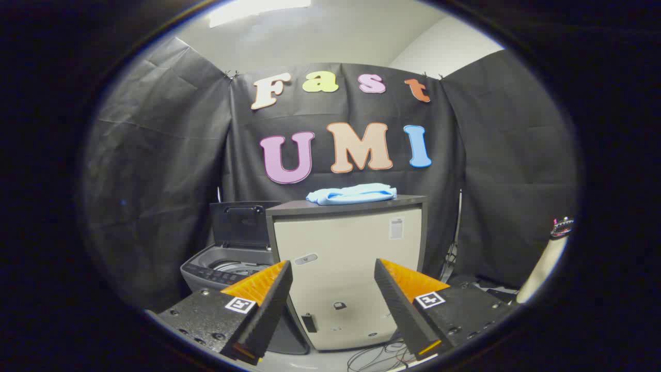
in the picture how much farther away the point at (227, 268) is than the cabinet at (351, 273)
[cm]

17.4 centimeters

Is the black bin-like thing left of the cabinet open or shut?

Open, lid up

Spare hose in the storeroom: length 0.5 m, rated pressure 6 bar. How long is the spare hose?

0.5 m

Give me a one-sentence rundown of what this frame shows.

A fisheye view from a gripper with two orange-backed jaws facing a pale-fronted cabinet with a light blue cloth on top, in front of black fabric hung with colorful letters.

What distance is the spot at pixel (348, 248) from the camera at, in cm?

37.2 centimeters

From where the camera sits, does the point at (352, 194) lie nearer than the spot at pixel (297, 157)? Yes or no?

yes

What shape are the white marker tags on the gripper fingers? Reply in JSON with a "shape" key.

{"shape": "square"}

